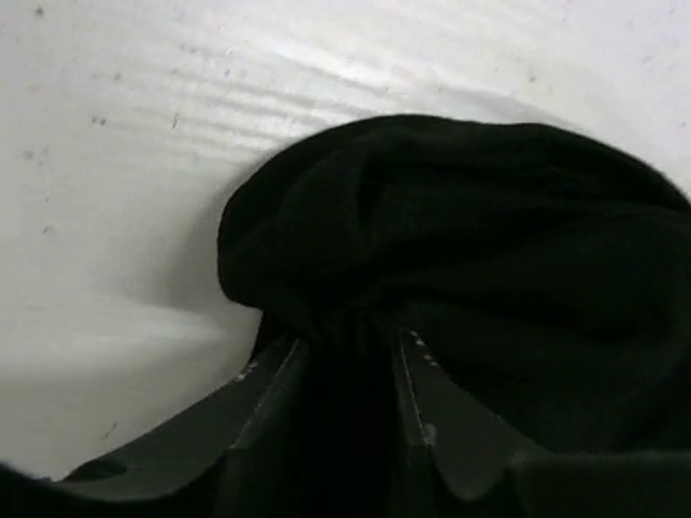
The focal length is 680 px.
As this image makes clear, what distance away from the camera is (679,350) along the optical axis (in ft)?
0.612

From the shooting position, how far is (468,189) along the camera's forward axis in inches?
6.67

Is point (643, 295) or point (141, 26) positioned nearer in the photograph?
point (141, 26)

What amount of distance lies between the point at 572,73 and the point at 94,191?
0.133 meters

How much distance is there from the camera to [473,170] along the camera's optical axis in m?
0.172

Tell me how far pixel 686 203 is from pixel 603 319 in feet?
0.161

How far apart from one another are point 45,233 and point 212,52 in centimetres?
5.4

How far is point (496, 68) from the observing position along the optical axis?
182 millimetres

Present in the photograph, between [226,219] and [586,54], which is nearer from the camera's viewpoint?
[226,219]

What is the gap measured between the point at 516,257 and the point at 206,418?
100 millimetres

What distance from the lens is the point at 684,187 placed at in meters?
0.211

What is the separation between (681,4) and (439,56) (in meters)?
0.089

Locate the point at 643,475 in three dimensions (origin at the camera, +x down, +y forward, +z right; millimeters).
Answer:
(11, 34, 15)

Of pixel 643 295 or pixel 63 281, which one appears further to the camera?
pixel 643 295

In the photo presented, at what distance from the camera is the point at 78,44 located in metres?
0.144

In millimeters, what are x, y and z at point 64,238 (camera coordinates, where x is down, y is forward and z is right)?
(-4, 145, -60)

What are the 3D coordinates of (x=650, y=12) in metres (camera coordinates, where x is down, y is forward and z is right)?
(-0.074, 0.201, 0.092)

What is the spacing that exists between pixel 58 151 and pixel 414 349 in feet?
0.279

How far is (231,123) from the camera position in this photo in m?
0.157

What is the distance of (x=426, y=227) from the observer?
166 millimetres

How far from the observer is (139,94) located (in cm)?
14.9

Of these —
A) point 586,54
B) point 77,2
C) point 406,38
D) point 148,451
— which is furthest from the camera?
point 586,54

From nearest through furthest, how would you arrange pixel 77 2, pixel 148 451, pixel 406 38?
pixel 148 451
pixel 77 2
pixel 406 38
